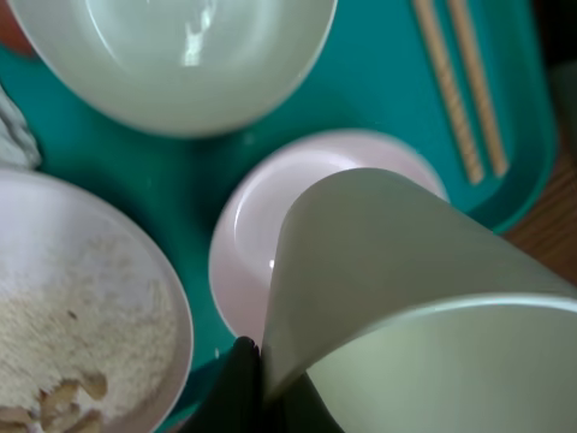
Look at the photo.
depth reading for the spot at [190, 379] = 24 cm
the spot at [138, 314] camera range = 21 cm
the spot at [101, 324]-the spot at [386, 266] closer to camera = the spot at [386, 266]
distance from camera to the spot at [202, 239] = 21 cm
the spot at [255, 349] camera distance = 9 cm
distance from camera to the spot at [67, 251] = 19 cm
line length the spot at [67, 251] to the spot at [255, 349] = 15 cm
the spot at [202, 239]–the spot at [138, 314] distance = 6 cm
